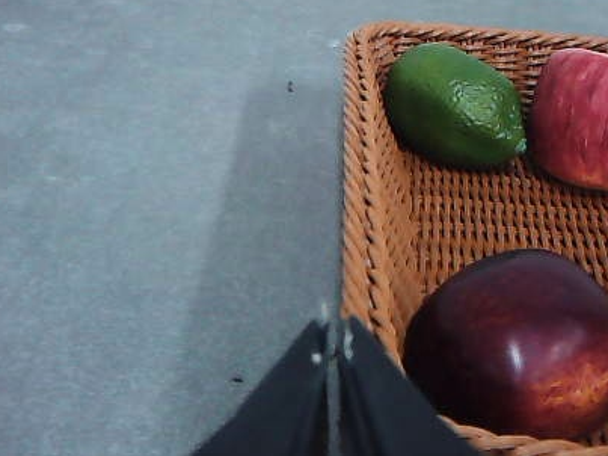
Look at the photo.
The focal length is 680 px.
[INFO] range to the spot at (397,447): 8.5 cm
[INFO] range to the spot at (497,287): 20.9 cm
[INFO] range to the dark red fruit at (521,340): 19.7 cm
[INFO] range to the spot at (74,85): 45.0 cm
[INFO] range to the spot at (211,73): 47.6 cm
